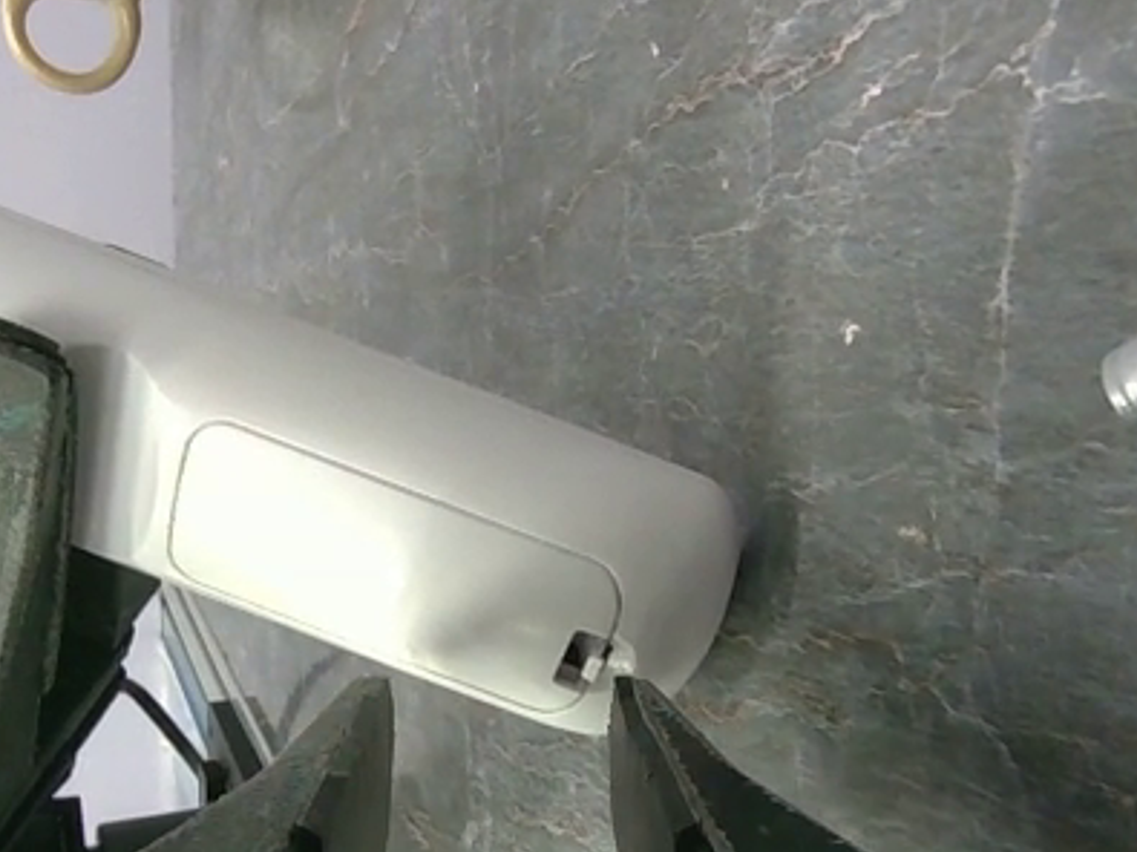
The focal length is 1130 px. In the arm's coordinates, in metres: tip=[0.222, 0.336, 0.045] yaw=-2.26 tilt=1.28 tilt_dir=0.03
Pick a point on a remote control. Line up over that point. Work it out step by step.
Remote control: pixel (283, 470)
Spot straight below the gripper: (560, 697)
Gap right in the image ≈ -0.011 m
Gap up in the image ≈ 0.030 m
Image right, in the arm's axes = (cos(yaw), sin(yaw)) = (cos(-2.26), sin(-2.26)) = (-0.636, -0.772)
Image up, in the arm's axes = (-sin(yaw), cos(yaw)) = (0.772, -0.636)
Move = gap right · image right + gap up · image up = -0.011 · (-0.636, -0.772) + 0.030 · (0.772, -0.636) = (0.030, -0.011) m
Target = tip + move = (0.222, 0.336) + (0.030, -0.011) = (0.252, 0.325) m
Distance to move = √(0.030² + (-0.011)²) = 0.032 m
Already lined up (within 0.02 m)? 0.032 ≥ 0.02, so no
